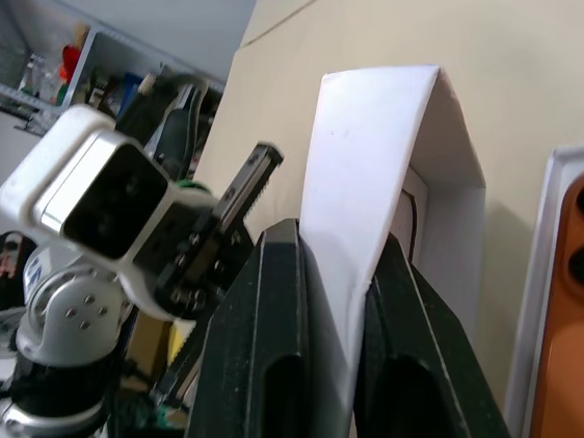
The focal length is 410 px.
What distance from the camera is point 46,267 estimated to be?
0.750 feet

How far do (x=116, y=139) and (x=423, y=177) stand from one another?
106 mm

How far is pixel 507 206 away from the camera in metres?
0.16

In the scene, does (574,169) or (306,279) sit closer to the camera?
(306,279)

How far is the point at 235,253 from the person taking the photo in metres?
0.18

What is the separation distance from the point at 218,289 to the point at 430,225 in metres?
0.09

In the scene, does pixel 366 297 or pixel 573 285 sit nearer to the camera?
pixel 366 297

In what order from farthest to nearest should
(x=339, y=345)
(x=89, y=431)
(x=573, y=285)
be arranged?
1. (x=89, y=431)
2. (x=573, y=285)
3. (x=339, y=345)

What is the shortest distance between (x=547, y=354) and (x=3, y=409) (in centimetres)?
30.9

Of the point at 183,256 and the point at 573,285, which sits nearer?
the point at 573,285

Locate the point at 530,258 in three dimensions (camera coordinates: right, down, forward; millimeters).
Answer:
(82, 14, 143)

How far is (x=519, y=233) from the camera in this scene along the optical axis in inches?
5.98

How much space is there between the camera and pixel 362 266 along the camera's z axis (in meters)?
0.07

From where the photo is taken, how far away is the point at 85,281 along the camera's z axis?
0.745 ft

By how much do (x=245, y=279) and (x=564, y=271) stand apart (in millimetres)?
104

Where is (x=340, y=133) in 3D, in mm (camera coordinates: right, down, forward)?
(9, -17, 80)

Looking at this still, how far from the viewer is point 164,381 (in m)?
0.18

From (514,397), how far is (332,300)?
0.10 metres

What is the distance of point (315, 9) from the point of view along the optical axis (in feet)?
1.43

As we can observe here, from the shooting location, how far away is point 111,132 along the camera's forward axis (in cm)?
14.4

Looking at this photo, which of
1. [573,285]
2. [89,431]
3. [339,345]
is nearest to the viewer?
[339,345]

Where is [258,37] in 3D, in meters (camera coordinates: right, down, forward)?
(-0.050, -0.266, 0.598)
